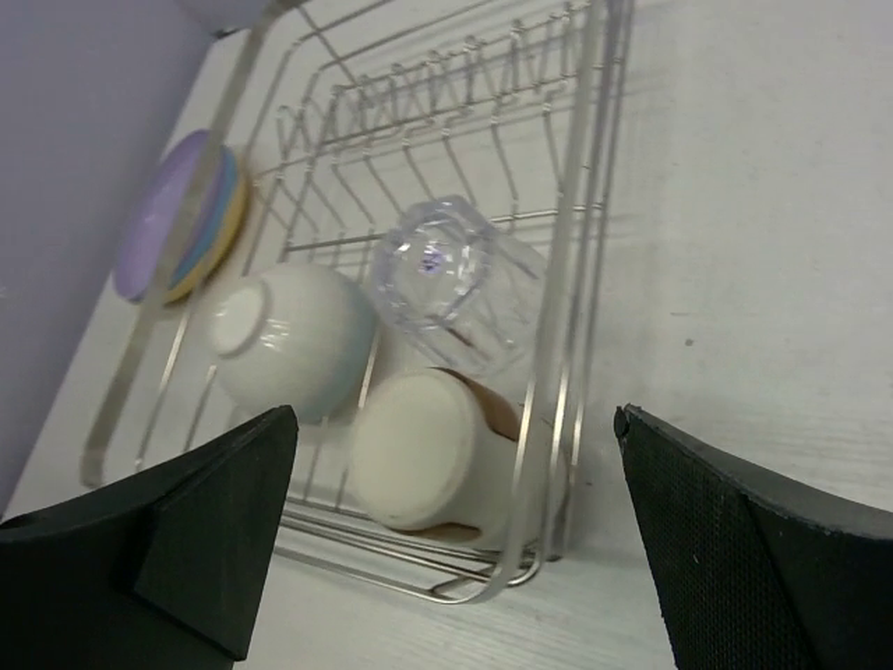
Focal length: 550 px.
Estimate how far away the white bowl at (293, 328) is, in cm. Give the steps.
Physical size ~ 10.3 cm
Opposite edges: (210, 324), (368, 355)
Size in the image = sqrt((368 - 210)**2 + (355 - 324)**2) = 161 px
Depth = focal length * physical size / size in the image = 550 * 10.3 / 161 = 35.2 cm
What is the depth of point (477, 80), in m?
0.450
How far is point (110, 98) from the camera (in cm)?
73.6
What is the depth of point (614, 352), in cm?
30.4
